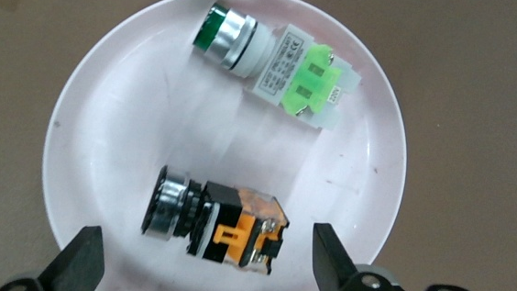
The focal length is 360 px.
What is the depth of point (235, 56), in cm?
16.7
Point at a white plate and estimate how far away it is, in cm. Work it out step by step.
Position in the image: (142, 106)
Opposite edges: (44, 151), (405, 151)
Span in pixels = 405 - 44 = 361 px
Physical span ≈ 18.5 cm
Depth = focal length * physical span / span in pixels = 360 * 18.5 / 361 = 18.4 cm
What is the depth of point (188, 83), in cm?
18.7
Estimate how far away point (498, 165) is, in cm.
21.7
